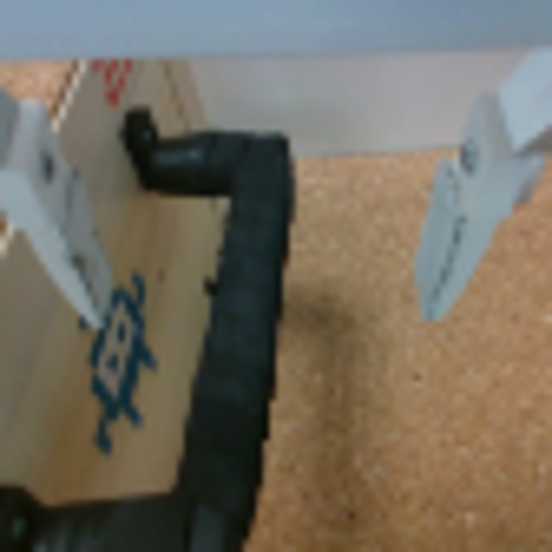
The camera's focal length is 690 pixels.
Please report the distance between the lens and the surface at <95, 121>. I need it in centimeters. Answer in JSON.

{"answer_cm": 30.9}

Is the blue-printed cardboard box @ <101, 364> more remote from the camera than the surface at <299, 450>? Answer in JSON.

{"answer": false}

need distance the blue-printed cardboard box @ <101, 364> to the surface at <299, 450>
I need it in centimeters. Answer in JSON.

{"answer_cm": 14.0}

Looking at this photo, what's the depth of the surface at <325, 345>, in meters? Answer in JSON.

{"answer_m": 0.436}

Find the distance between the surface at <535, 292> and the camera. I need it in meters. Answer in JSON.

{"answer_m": 0.441}

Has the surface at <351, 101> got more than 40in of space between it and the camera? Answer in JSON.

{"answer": false}

